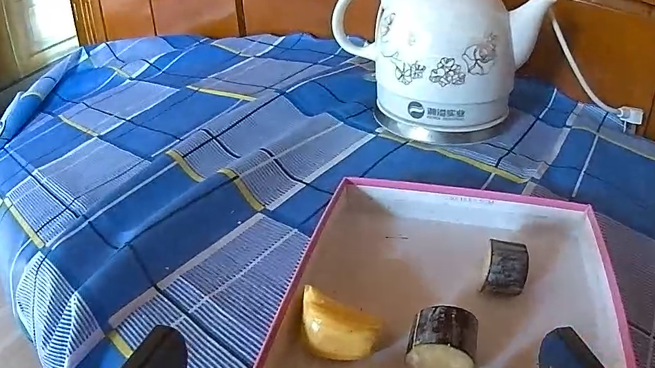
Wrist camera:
Which horizontal direction does the yellow wedge take toward the white kettle in this image, right or left?

Right.

To head to the white kettle, should the yellow wedge move down or up in the image?

Up.

For the white kettle, the stationary target, which direction must the blue plaid cloth seen at [200, 165] be moved horizontally in the image?

Right.

which direction in depth does the yellow wedge travel to get to the blue plaid cloth seen at [200, 165]: farther from the camera or closer to it?

Farther.

Based on the photo, is the yellow wedge narrow enough to grip with fingers that open to 3 cm?

No.

